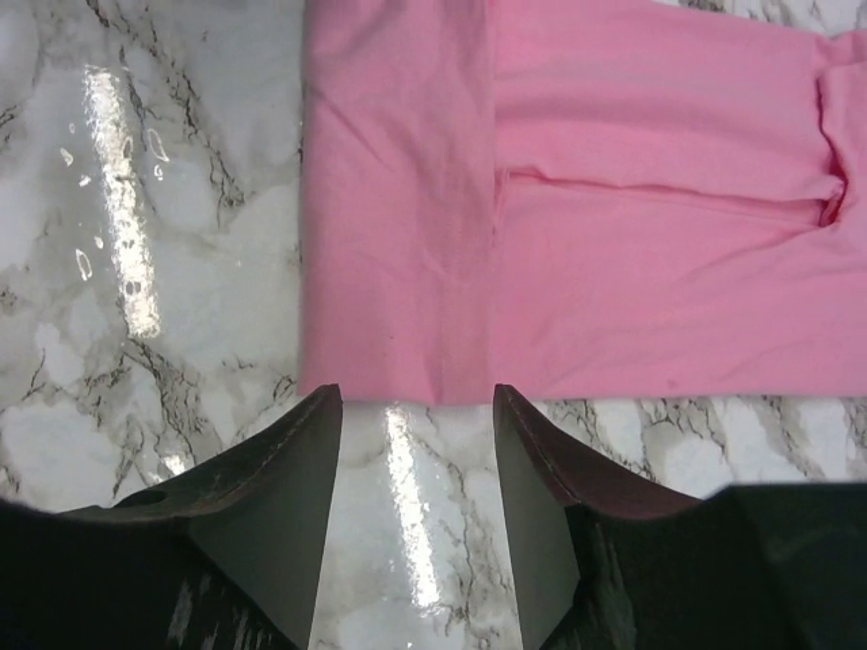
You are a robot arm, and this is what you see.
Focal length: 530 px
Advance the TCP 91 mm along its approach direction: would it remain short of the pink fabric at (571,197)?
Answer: Yes
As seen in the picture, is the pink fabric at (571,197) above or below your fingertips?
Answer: Above
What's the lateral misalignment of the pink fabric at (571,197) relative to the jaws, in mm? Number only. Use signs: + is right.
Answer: 77
